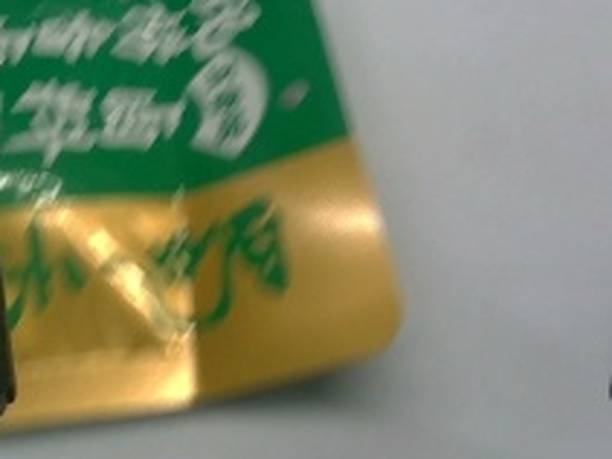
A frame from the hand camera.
**Question:** Can you tell how far the point at (x=349, y=167) is from the camera? [cm] A rough figure will do. Answer in JSON.
**Answer:** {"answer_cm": 17}

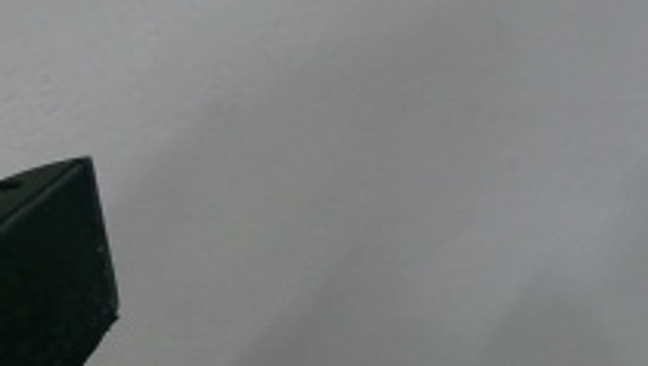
**Question:** Can you tell how far the point at (x=386, y=286) is from the camera? [cm] A rough figure will do. Answer in JSON.
**Answer:** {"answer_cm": 13}

